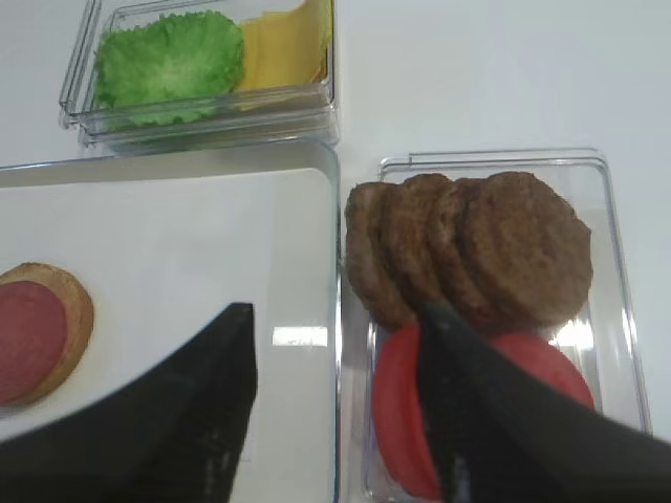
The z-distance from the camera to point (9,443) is 60 mm.
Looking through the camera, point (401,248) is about 271 mm away.
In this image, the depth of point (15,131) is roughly 453 mm.
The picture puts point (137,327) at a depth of 355 mm.
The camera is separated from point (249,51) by 395 mm.
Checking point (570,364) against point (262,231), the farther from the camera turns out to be point (262,231).
